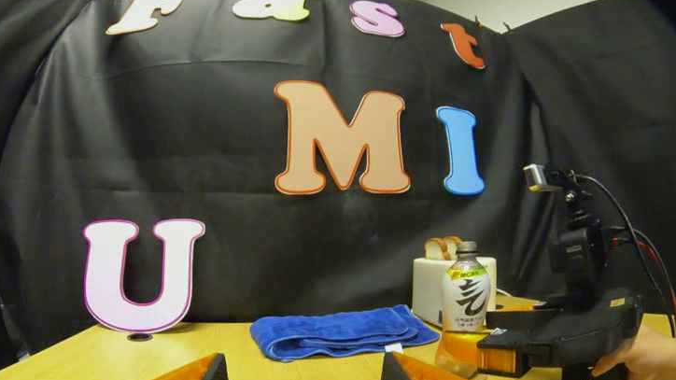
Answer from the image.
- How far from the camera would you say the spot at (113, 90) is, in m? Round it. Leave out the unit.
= 0.65
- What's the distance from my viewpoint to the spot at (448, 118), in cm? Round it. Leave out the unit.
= 96
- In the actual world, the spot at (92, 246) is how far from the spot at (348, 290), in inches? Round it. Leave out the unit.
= 27
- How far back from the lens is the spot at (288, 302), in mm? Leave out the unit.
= 714
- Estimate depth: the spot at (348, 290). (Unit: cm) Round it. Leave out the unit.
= 77
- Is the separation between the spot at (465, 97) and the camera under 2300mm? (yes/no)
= yes
